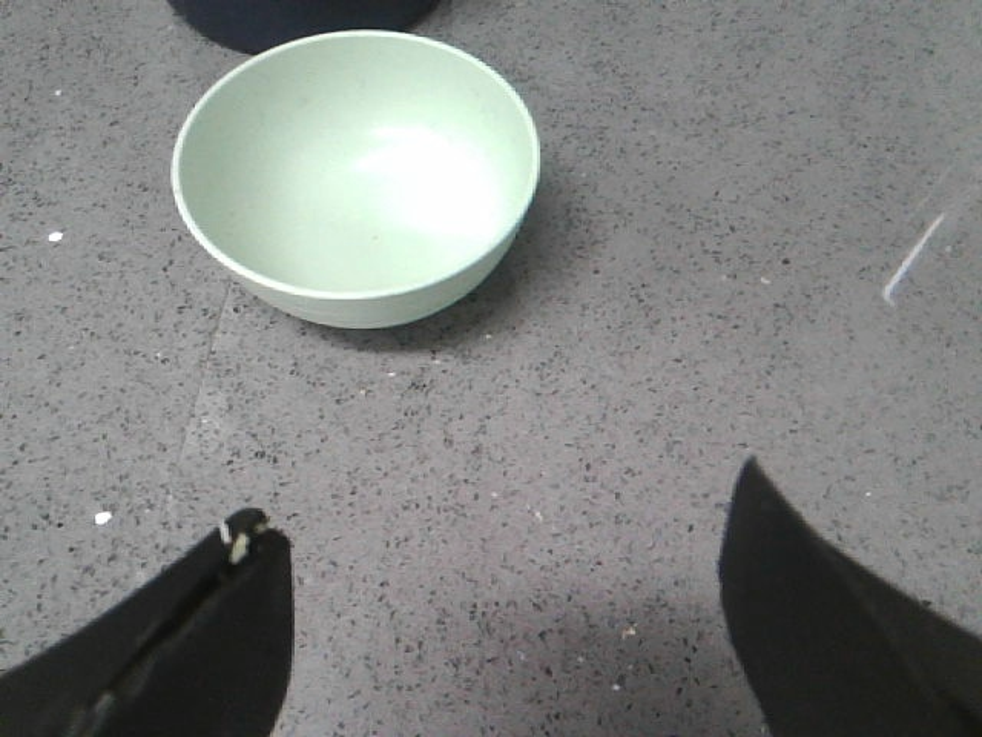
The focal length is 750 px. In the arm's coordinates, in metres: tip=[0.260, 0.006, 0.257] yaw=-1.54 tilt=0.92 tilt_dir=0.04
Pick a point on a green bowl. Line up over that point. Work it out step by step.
Green bowl: at (356, 168)
Spot straight below the gripper: (511, 695)
Error right in the image ≈ -0.063 m
Error up in the image ≈ 0.215 m
Image right, in the arm's axes = (cos(yaw), sin(yaw)) = (cos(-1.54), sin(-1.54)) = (0.031, -1.000)
Image up, in the arm's axes = (-sin(yaw), cos(yaw)) = (1.000, 0.031)
Move = error right * image right + error up * image up = -0.063 * (0.031, -1.000) + 0.215 * (1.000, 0.031) = (0.213, 0.070) m
Goal = tip + move = (0.260, 0.006) + (0.213, 0.070) = (0.473, 0.076) m
Length of the move = sqrt(0.213^2 + 0.070^2) = 0.224 m
Already lined up (within 0.02 m)? 0.224 >= 0.02, so no
